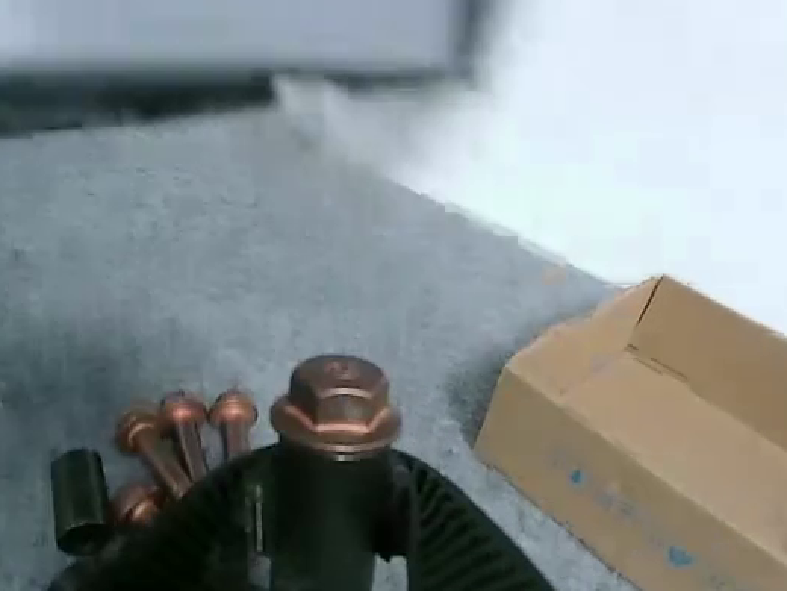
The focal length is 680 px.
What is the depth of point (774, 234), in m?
0.411
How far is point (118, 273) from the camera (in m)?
0.364
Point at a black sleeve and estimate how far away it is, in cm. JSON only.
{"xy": [321, 552], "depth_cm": 10.6}
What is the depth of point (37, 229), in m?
0.384
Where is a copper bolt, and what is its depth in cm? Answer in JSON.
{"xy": [341, 402], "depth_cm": 9.8}
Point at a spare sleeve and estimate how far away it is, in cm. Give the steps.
Pixel: (80, 500)
Opposite edges: (77, 448), (86, 554)
Size in the image = √((86 − 77)² + (554 − 448)²) = 106 px
Real size ≈ 3.9 cm
Depth = focal length × real size / size in the image = 680 × 3.9 / 106 = 25.0 cm
